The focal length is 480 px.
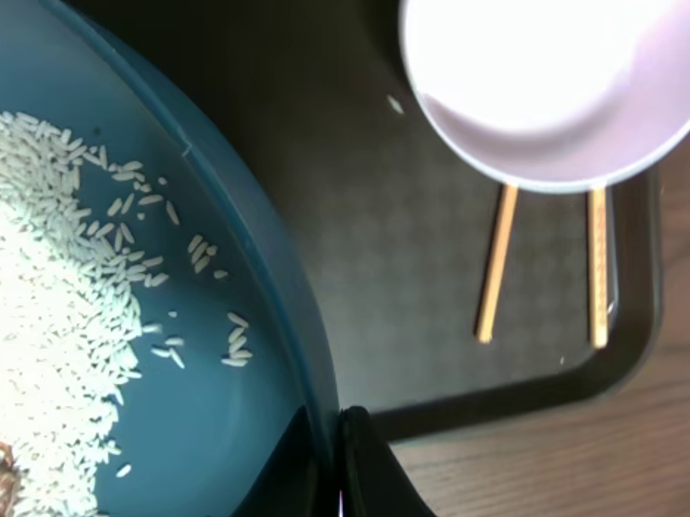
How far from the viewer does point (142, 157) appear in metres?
0.109

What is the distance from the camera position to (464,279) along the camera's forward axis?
244 mm

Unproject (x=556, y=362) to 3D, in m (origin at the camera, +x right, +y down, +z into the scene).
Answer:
(0.112, 0.055, 0.258)

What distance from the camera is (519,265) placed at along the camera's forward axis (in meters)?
0.248

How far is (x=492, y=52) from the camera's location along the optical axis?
0.755 ft

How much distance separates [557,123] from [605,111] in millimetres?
21

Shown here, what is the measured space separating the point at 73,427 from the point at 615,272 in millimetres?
256

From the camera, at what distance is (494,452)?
263mm

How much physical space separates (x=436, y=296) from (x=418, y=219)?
1.57 inches

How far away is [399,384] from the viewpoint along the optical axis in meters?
0.246

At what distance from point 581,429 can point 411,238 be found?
0.483 ft

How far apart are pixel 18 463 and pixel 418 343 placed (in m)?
0.174

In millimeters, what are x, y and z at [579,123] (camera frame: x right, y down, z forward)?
(109, -63, 227)

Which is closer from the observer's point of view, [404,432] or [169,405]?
[169,405]

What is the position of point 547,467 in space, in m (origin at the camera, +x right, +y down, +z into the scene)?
(0.112, 0.116, 0.269)

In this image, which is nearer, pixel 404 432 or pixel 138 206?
pixel 138 206

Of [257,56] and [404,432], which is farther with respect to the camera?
[404,432]

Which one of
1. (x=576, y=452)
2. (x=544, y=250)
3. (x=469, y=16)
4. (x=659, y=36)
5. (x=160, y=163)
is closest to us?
(x=160, y=163)

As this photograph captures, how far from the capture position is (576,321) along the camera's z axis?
25.7cm

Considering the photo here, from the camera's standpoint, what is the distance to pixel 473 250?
243mm

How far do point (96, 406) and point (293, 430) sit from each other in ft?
0.257

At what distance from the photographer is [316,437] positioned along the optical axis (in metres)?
0.072

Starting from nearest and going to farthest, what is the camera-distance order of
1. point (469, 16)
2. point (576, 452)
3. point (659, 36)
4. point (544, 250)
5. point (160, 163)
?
point (160, 163), point (659, 36), point (469, 16), point (544, 250), point (576, 452)
